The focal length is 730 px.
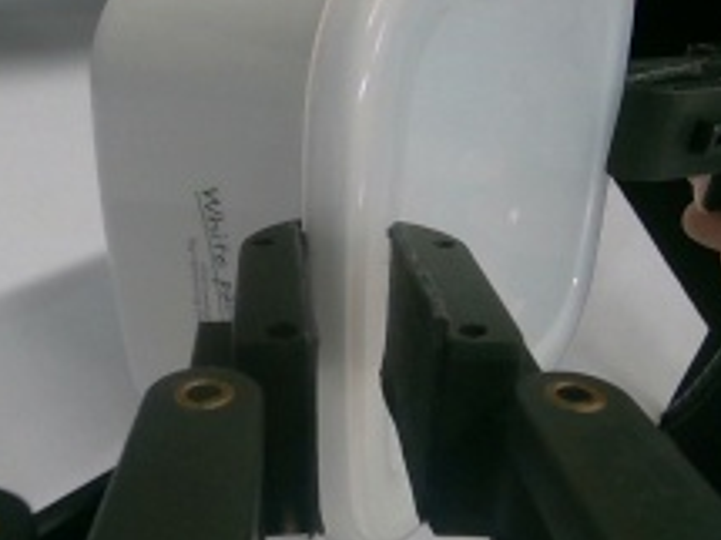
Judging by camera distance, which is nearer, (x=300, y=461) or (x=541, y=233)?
(x=300, y=461)

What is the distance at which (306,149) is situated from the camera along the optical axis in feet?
0.38

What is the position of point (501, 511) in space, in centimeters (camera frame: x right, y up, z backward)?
(1.6, -2.7, -8.2)

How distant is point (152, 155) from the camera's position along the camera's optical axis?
158 millimetres

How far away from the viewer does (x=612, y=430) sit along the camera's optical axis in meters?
0.07

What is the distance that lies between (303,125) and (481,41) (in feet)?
0.19

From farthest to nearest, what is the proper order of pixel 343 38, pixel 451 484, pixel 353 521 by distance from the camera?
1. pixel 353 521
2. pixel 343 38
3. pixel 451 484

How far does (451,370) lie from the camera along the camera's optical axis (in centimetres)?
8.1

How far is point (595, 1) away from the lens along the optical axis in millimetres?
177

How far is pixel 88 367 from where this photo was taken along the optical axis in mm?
195

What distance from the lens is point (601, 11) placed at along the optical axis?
0.588ft

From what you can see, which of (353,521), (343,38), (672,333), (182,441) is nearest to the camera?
(182,441)

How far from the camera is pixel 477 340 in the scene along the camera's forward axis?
8.1 centimetres

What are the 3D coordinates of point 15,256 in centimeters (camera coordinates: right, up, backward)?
(-9.6, 0.4, -19.4)

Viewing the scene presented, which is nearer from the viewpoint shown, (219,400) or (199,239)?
(219,400)

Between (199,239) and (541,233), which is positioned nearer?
(199,239)

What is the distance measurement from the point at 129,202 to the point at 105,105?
0.02 m

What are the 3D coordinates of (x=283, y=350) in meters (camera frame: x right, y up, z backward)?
(-0.009, -0.009, -0.081)

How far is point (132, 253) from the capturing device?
0.569 feet

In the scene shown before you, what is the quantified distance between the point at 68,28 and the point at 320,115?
0.17 meters

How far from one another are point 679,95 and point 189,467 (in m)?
0.17

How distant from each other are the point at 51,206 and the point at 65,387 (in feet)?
0.18

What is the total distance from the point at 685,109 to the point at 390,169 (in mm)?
109
